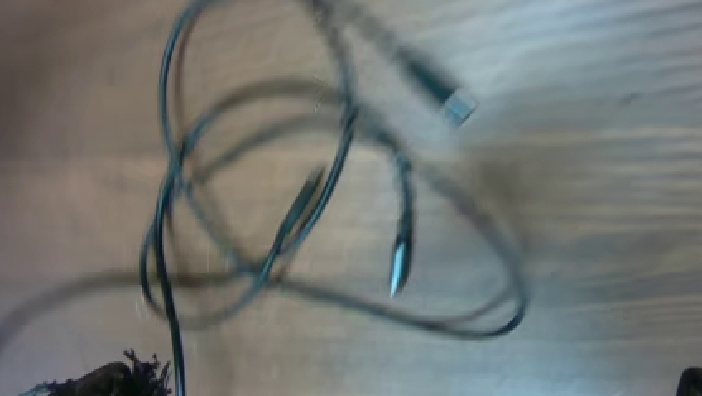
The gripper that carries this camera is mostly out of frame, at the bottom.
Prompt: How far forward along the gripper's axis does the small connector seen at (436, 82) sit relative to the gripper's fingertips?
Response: ~20.5 centimetres

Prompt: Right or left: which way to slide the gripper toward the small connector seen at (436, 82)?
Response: Right

